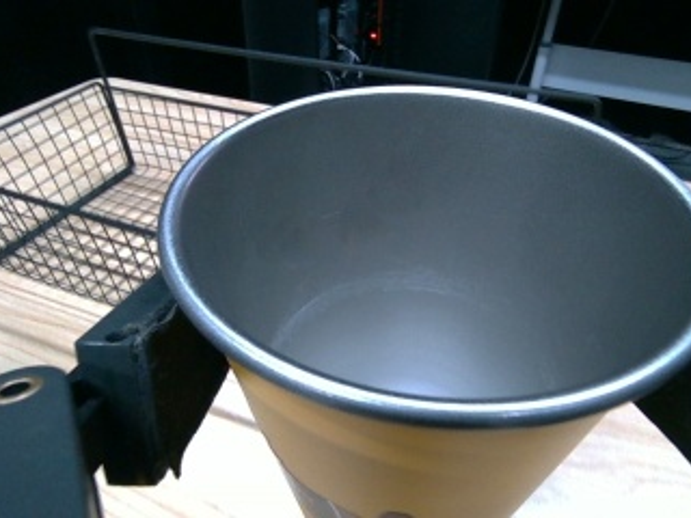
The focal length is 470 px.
### What's the depth to the cup near 439,249, in centimetres?
11.9 cm

### I'd like the distance from the camera to point 240,456. In centimetres, please.
22.4 cm

### Can you tell how far point 584,478 is from the camera, in centimetres?
20.8 cm

### Tell me the distance between the camera and point 530,52. In centimetres, please.
175.6 cm

### What is the depth value of point 42,59, in centimetres?
116.5 cm

### Estimate the true distance between point 584,478 and the cup near 439,249. In centimetres, please.
16.2 cm

### What's the distance to point 46,320 from the camera position, in centimetres?
29.5 cm

